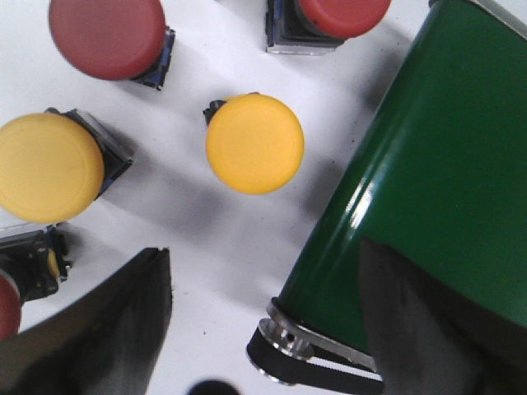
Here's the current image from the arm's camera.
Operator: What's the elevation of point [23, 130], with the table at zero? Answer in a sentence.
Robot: Its height is 76 mm.
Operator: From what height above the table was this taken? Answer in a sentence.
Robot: The camera is at 226 mm.
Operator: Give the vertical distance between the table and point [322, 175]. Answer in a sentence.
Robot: Its height is 0 mm.
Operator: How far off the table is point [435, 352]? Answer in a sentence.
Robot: It's 160 mm up.
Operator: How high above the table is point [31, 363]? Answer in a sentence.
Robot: Its height is 164 mm.
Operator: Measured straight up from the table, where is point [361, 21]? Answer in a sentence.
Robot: It's 74 mm up.
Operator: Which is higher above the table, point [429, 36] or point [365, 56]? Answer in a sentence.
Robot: It's point [429, 36].
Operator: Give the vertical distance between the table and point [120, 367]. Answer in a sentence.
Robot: It's 146 mm up.
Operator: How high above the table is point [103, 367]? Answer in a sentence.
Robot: It's 153 mm up.
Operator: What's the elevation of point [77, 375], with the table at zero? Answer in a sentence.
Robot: Its height is 161 mm.
